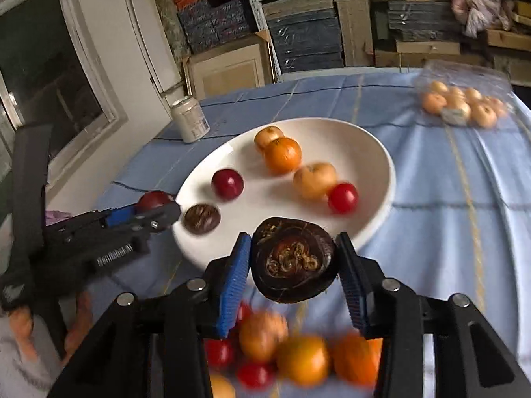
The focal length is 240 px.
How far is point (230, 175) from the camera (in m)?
0.280
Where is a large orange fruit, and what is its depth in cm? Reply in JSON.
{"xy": [281, 155], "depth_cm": 28.8}
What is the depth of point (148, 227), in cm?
15.3
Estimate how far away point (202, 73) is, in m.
1.357
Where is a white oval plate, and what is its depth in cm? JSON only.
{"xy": [362, 162], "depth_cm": 27.7}
